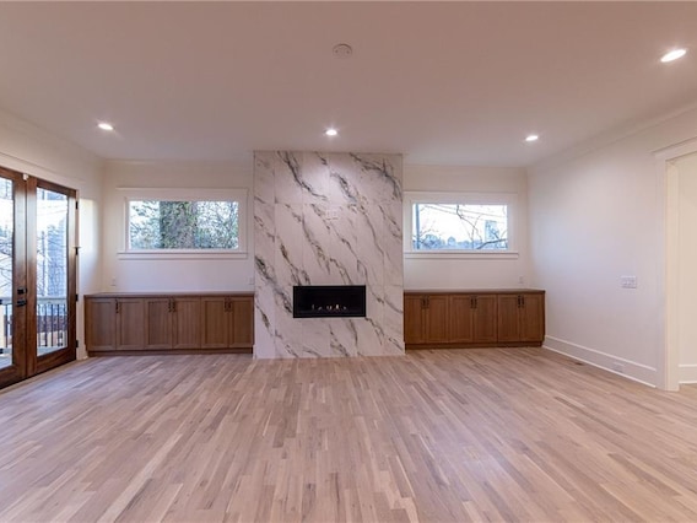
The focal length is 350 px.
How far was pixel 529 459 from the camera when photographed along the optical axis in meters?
2.44

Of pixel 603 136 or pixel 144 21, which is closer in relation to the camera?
pixel 144 21

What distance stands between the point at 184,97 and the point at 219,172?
99.2 inches

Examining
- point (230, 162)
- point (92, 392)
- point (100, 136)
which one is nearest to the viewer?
point (92, 392)

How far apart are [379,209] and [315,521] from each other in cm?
424

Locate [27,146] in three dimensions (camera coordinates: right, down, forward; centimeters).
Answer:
(-388, -139, 409)

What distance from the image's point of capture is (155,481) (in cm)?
215

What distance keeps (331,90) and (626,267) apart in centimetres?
414

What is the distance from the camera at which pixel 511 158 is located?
577cm

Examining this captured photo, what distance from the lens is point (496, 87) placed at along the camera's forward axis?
3.31m

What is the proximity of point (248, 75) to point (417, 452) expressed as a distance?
11.0 feet

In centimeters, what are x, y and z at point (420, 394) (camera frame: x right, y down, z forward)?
(76, 142, 369)

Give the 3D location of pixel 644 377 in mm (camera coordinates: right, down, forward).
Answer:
(3429, 1343, 4081)

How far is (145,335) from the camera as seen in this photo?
17.1ft

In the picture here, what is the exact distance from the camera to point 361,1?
85.4 inches

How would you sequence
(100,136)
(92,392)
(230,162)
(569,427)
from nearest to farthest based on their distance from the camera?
(569,427) < (92,392) < (100,136) < (230,162)

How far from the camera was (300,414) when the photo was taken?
319 centimetres

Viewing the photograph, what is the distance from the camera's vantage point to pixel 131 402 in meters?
3.44

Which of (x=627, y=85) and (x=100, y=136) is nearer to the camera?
(x=627, y=85)

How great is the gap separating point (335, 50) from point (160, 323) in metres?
4.60

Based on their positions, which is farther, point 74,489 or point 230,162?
point 230,162

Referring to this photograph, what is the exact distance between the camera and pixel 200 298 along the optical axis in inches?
209

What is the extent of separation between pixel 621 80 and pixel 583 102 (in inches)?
18.0
